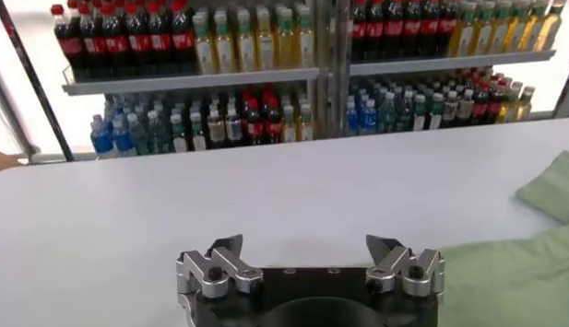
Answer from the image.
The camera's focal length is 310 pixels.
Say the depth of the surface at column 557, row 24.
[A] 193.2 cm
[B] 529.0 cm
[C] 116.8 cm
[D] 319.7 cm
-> [C] 116.8 cm
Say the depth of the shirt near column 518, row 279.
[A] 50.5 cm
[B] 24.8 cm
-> [B] 24.8 cm
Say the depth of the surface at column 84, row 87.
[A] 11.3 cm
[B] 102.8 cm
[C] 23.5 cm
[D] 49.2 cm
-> [B] 102.8 cm
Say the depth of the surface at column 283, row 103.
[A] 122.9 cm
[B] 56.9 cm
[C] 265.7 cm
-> [A] 122.9 cm
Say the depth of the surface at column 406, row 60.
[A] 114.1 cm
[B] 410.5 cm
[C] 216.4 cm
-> [A] 114.1 cm
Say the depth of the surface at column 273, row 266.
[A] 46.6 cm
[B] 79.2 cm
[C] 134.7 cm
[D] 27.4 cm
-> [D] 27.4 cm
